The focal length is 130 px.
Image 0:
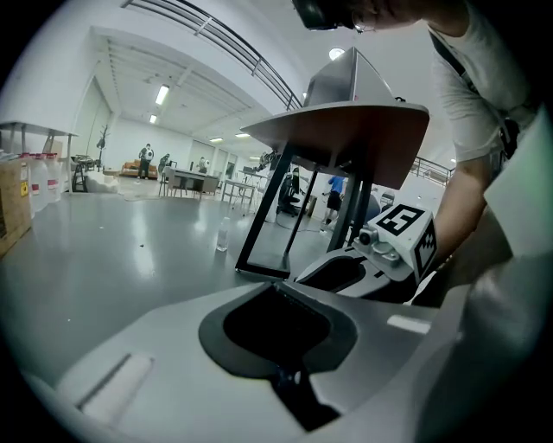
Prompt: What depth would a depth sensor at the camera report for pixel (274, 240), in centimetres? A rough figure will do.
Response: 137

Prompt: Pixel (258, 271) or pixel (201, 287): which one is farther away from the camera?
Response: pixel (258, 271)

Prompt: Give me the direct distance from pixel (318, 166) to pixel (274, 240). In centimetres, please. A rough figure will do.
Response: 90

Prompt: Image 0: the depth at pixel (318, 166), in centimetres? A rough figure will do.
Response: 72

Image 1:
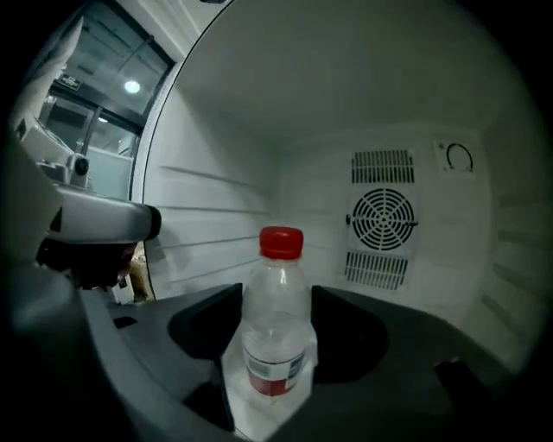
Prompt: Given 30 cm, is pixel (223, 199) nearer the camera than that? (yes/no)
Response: yes

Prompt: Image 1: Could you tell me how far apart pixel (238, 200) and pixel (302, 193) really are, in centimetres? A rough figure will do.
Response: 11

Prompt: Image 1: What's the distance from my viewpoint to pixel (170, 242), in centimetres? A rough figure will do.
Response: 14

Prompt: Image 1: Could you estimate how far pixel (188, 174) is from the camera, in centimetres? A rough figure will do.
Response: 14

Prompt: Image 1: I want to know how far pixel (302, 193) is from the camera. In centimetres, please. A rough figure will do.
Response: 23

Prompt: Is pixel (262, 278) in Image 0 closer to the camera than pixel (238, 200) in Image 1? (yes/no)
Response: no

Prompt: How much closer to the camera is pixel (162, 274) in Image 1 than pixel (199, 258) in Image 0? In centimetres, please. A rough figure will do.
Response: 61

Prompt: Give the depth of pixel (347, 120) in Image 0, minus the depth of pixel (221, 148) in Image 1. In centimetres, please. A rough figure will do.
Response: 11

